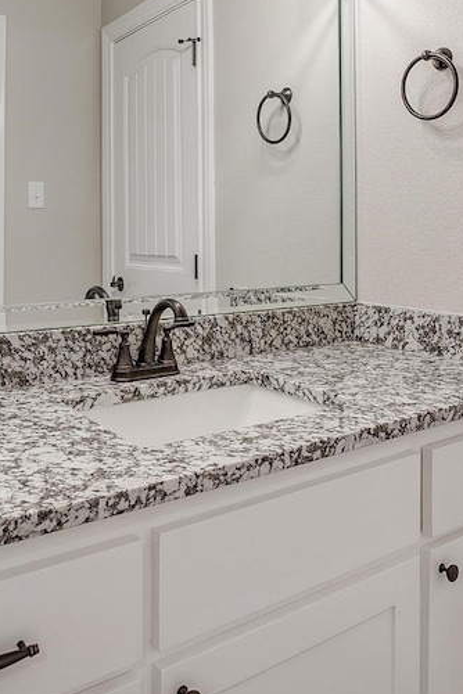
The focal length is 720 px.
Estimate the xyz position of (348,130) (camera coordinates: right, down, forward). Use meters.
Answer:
(0.32, -0.59, 1.93)

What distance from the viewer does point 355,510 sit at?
121 cm

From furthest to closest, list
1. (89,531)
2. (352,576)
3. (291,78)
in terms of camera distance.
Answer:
(291,78) > (352,576) > (89,531)

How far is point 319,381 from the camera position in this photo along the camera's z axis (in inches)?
59.6

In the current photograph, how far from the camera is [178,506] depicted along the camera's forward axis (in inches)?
39.3

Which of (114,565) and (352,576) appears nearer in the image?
(114,565)

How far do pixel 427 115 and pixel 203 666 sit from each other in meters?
1.31

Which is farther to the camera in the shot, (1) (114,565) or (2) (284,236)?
(2) (284,236)

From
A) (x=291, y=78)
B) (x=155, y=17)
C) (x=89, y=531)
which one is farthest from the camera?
(x=291, y=78)

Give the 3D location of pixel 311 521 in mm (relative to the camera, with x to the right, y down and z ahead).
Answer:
(117, 255, 1154)

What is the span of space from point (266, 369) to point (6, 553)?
2.84 ft

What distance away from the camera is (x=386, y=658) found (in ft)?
4.31

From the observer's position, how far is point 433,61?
5.51 feet

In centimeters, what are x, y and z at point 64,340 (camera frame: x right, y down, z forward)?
(-34, -2, 149)

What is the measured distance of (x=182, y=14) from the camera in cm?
157

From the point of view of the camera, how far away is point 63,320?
1.49 metres

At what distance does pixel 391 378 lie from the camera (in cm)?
154

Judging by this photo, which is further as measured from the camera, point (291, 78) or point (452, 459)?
point (291, 78)

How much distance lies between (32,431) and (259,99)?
1.06 metres

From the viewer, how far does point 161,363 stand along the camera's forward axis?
1547mm

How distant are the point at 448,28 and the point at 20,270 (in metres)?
1.14

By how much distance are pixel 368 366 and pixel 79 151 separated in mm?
795

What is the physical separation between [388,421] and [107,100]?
860 mm
